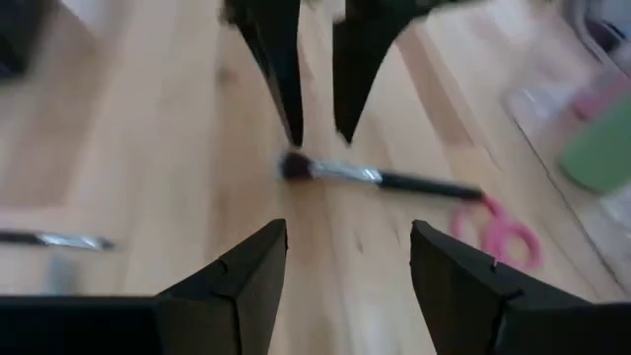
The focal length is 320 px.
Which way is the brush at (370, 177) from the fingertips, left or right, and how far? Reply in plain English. 28 millimeters to the right, more or less.
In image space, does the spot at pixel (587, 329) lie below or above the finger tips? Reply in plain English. In the picture, the spot at pixel (587, 329) is below the finger tips.
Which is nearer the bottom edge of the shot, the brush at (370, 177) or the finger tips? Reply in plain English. The finger tips are nearer the bottom of the shot than the brush at (370, 177).
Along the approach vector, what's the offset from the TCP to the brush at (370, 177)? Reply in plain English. The brush at (370, 177) is 119 millimeters ahead.
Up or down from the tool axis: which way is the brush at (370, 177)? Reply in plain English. Shift down.
